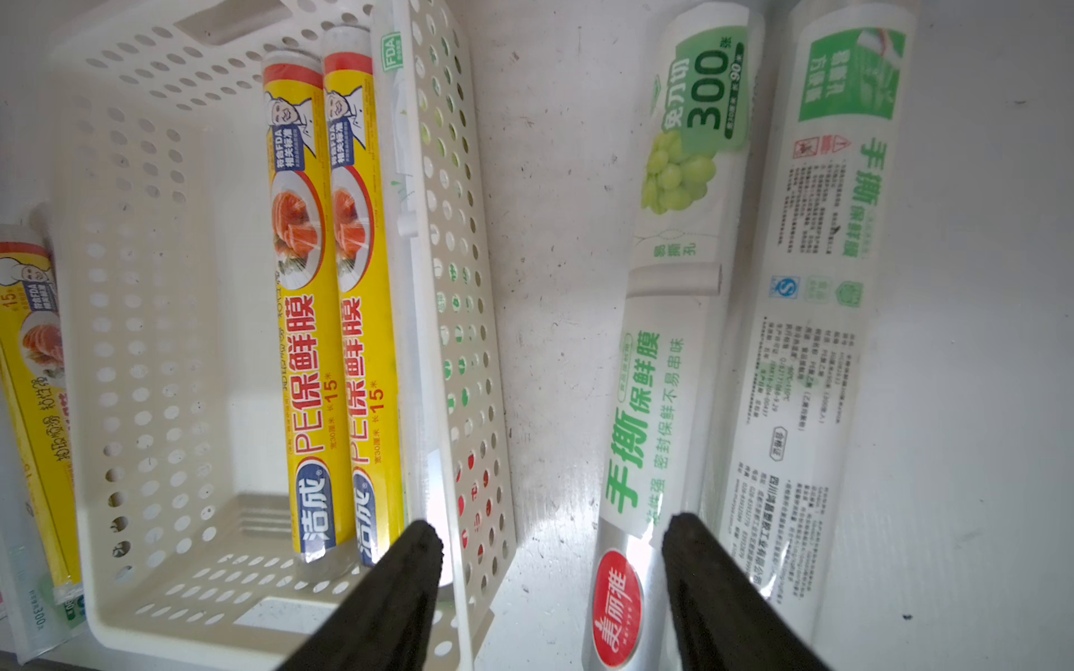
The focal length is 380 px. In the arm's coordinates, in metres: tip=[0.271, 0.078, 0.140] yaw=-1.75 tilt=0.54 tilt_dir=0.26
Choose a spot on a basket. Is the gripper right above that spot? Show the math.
Basket: pixel (460, 290)
Spot straight below the gripper: (597, 426)
Offset right in the picture ≈ -0.062 m
Offset up in the picture ≈ 0.071 m
Picture right, in the arm's axes = (cos(yaw), sin(yaw)) = (cos(-1.75), sin(-1.75)) = (-0.178, -0.984)
Picture up, in the arm's axes = (-sin(yaw), cos(yaw)) = (0.984, -0.178)
Move = offset right × picture right + offset up × picture up = -0.062 × (-0.178, -0.984) + 0.071 × (0.984, -0.178) = (0.081, 0.048) m
Target = tip + move = (0.271, 0.078) + (0.081, 0.048) = (0.352, 0.126) m
Distance to move = √(0.081² + 0.048²) = 0.094 m
Lined up (within 0.02 m)? 0.094 ≥ 0.02, so no
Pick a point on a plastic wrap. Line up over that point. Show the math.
Plastic wrap: pixel (296, 348)
Spot straight below the gripper: (597, 426)
Offset right in the picture ≈ -0.183 m
Offset up in the picture ≈ 0.042 m
Picture right, in the arm's axes = (cos(yaw), sin(yaw)) = (cos(-1.75), sin(-1.75)) = (-0.178, -0.984)
Picture up, in the arm's axes = (-sin(yaw), cos(yaw)) = (0.984, -0.178)
Move = offset right × picture right + offset up × picture up = -0.183 × (-0.178, -0.984) + 0.042 × (0.984, -0.178) = (0.074, 0.173) m
Target = tip + move = (0.271, 0.078) + (0.074, 0.173) = (0.345, 0.251) m
Distance to move = √(0.074² + 0.173²) = 0.188 m
Lined up already (within 0.02 m)? 0.188 ≥ 0.02, so no
